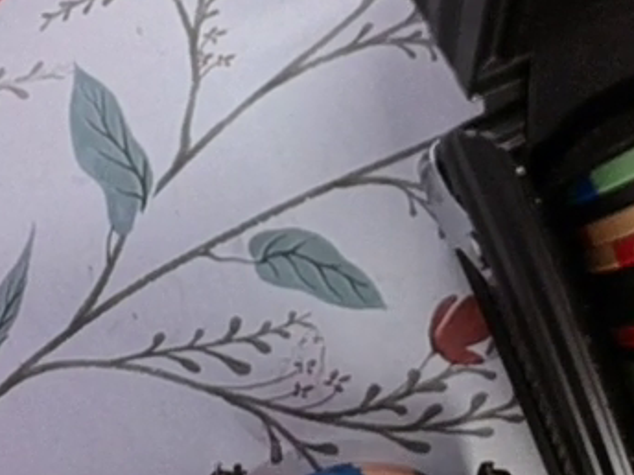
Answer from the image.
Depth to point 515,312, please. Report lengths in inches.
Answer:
Approx. 3 inches.
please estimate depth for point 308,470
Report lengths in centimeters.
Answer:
Approx. 10 centimeters.
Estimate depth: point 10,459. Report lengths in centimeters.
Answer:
Approx. 10 centimeters.
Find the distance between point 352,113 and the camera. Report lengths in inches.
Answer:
Approx. 4 inches.
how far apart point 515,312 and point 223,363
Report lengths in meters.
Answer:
Approx. 0.05 meters.
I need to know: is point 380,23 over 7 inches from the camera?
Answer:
No.
